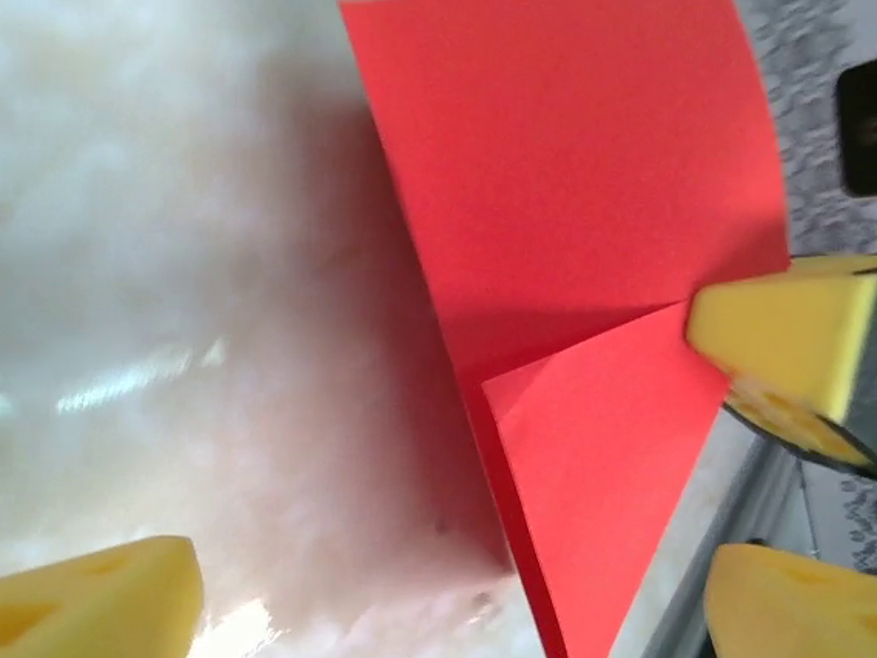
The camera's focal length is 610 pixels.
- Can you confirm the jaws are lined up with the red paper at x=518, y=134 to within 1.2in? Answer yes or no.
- no
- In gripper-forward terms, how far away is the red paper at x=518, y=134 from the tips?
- 3.0in
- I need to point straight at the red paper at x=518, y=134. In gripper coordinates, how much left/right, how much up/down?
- right 0.6in; up 2.2in
